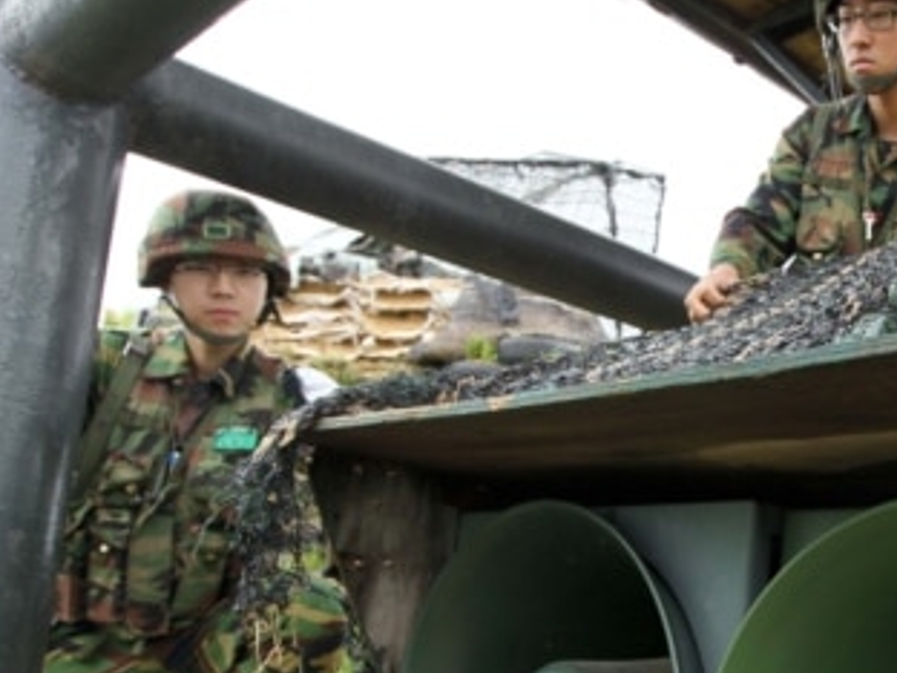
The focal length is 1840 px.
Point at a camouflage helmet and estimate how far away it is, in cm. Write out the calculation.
Location: (211, 237)
Opposite edges: (142, 237), (280, 243)
Size in pixels = √((280 − 142)² + (243 − 237)²) = 138 px
True size ≈ 24.8 cm
Distance from the camera = focal length × true size ÷ size in pixels = 1840 × 24.8 ÷ 138 = 330.7 cm
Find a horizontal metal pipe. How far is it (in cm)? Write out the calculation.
Location: (392, 194)
Opposite edges: (127, 96), (679, 303)
Size in pixels = √((679 − 127)² + (303 − 96)²) = 590 px
True size ≈ 91.7 cm
Distance from the camera = focal length × true size ÷ size in pixels = 1840 × 91.7 ÷ 590 = 286.0 cm
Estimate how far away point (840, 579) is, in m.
2.012
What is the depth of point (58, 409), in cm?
252.6
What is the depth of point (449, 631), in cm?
241.6
